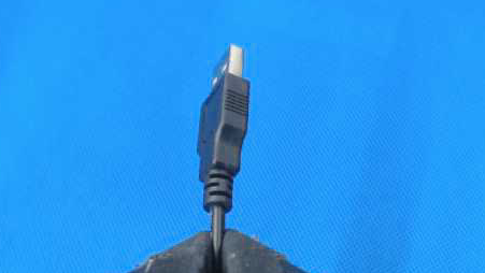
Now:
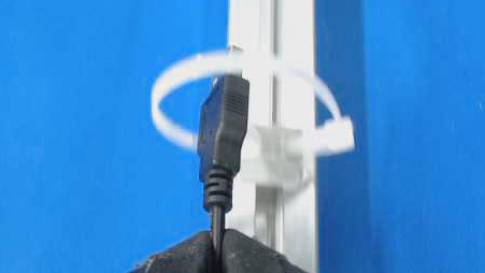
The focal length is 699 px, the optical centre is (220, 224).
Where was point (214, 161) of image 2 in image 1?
moved
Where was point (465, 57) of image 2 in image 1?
out of view
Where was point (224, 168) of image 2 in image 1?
moved
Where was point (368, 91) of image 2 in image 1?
out of view
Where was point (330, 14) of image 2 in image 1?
out of view
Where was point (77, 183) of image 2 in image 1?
out of view
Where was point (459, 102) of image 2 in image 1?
out of view
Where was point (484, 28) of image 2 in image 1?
out of view
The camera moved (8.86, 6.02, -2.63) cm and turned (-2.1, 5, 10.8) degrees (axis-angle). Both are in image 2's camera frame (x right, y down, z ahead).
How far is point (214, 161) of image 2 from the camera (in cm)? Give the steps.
In image 1: it moved, so can't triangulate
Depth ≈ 14.1 cm
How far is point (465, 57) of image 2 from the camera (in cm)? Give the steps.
In image 1: out of view, so can't triangulate
Depth ≈ 26.6 cm
